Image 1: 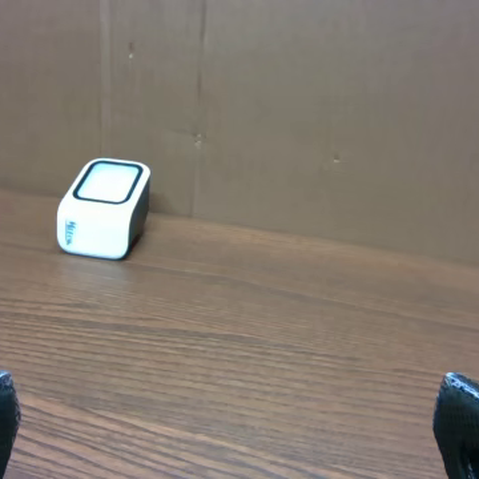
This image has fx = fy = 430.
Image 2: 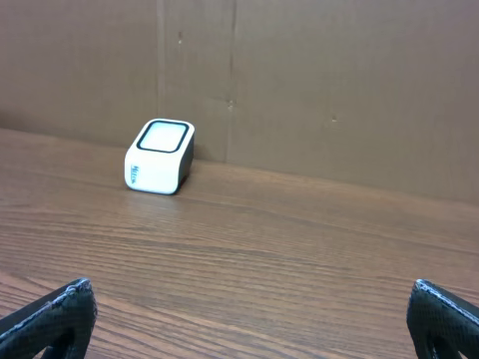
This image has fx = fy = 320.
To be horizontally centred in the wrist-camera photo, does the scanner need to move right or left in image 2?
right
